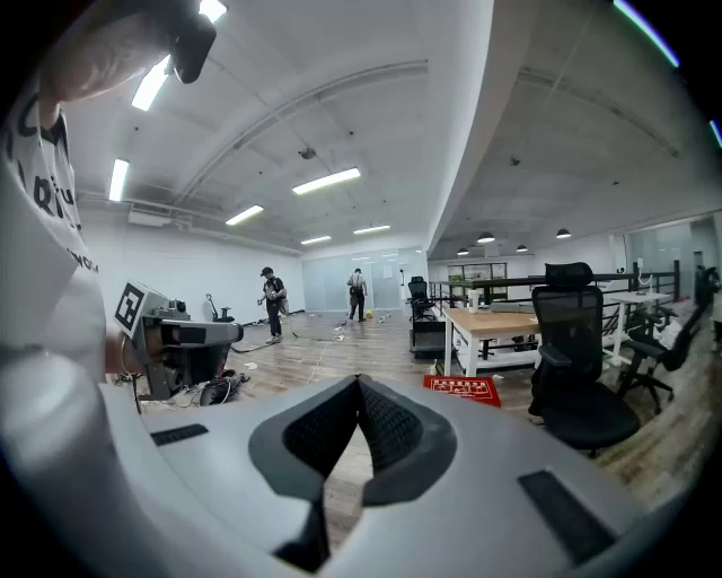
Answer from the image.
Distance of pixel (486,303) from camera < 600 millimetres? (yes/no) no
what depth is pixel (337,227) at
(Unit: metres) 6.594 metres
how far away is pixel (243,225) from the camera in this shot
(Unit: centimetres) 437.4 centimetres
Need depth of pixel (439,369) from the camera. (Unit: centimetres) 169.0 centimetres
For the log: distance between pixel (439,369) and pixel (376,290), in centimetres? 491.5 centimetres
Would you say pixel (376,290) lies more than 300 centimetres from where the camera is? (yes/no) yes
